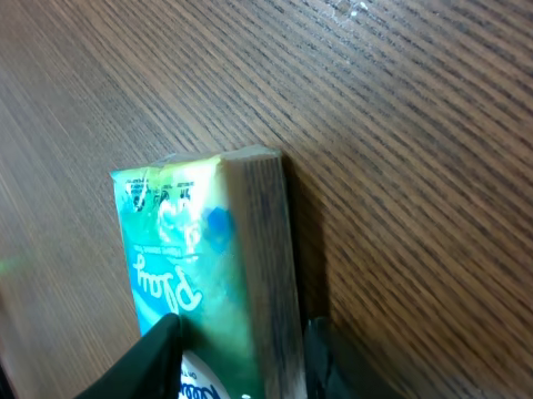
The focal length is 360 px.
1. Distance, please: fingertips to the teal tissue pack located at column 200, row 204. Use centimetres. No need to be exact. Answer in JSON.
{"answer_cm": 4}
